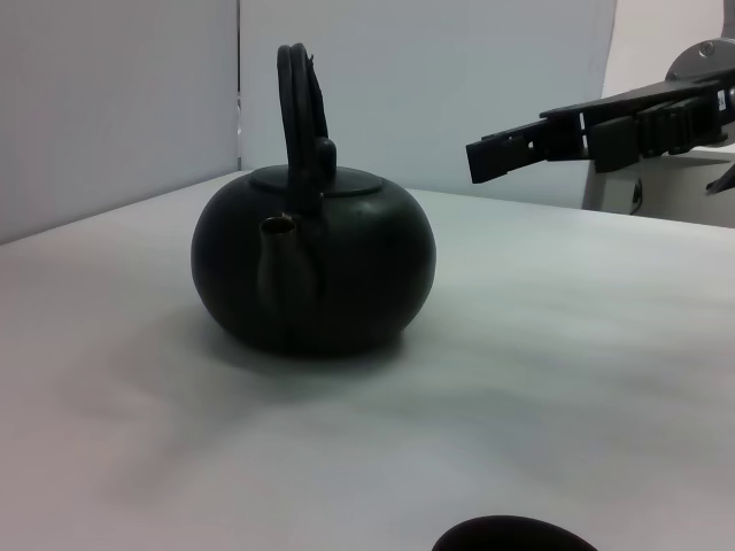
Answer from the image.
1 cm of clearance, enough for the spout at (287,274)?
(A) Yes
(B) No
B
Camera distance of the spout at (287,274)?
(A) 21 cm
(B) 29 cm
B
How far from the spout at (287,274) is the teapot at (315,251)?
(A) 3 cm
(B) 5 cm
A
